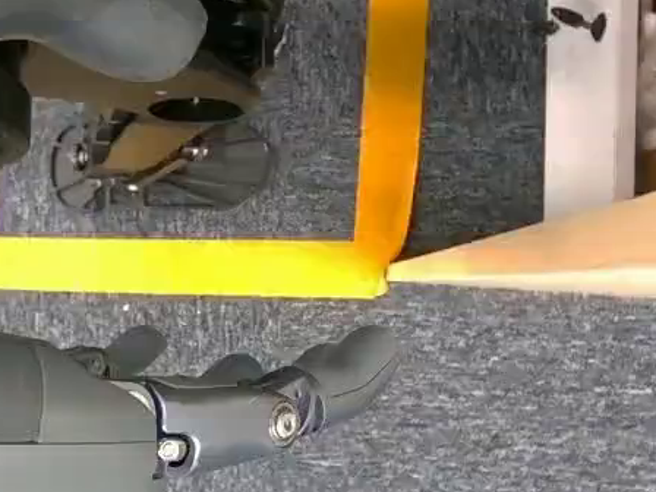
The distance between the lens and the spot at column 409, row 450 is sixty-eight centimetres.
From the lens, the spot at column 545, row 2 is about seventy-one centimetres away.
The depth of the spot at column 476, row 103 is seventy centimetres.
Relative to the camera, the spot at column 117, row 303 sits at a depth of sixty-eight centimetres.
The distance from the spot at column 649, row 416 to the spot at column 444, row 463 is twenty-one centimetres.
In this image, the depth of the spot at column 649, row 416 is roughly sixty-nine centimetres.
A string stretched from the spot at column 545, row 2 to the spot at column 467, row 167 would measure nineteen centimetres.
